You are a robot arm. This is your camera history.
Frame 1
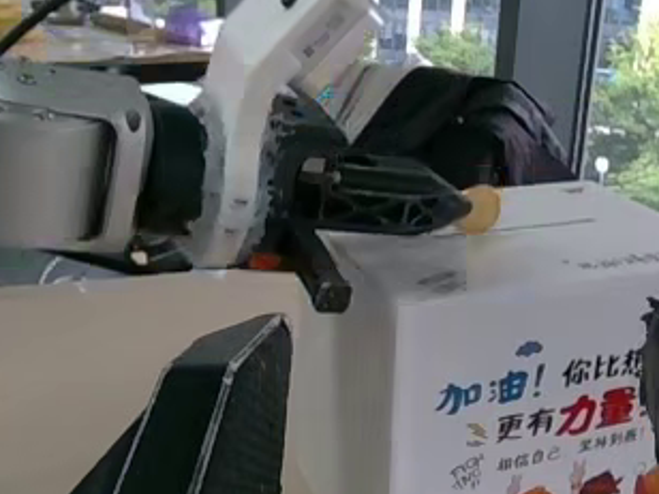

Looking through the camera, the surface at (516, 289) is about 29.4 cm away.
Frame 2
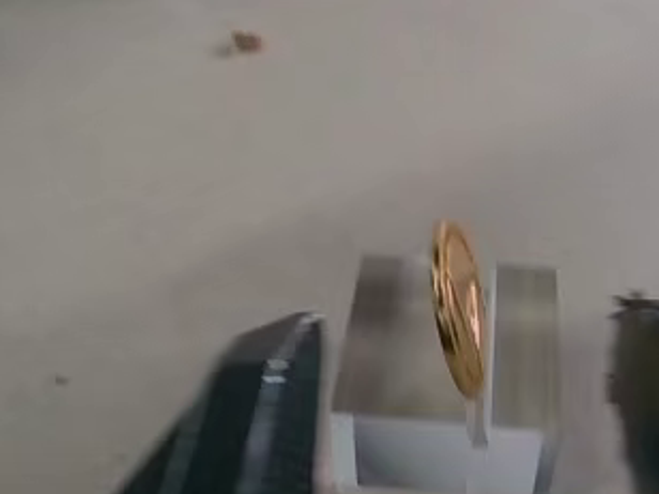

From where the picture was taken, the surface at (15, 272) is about 15.1 cm away.
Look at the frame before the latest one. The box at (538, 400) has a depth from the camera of 31.2 cm.
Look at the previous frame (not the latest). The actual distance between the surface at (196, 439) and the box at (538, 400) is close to 26.1 cm.
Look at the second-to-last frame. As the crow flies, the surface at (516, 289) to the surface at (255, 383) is 22.3 cm.
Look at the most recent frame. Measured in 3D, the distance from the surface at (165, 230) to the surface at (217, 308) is 2.3 cm.
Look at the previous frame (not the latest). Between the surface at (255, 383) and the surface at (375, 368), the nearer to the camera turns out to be the surface at (255, 383).
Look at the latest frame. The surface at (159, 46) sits 20.4 cm from the camera.
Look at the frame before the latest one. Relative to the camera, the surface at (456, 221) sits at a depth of 32.2 cm.
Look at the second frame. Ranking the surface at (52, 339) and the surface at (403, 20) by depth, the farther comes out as the surface at (403, 20).
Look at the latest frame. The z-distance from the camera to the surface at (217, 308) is 14.1 cm.
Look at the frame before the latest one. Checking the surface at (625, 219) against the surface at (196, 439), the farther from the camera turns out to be the surface at (625, 219).
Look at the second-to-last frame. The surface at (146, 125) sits 27.6 cm from the camera.
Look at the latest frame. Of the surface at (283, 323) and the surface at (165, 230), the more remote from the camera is the surface at (165, 230).
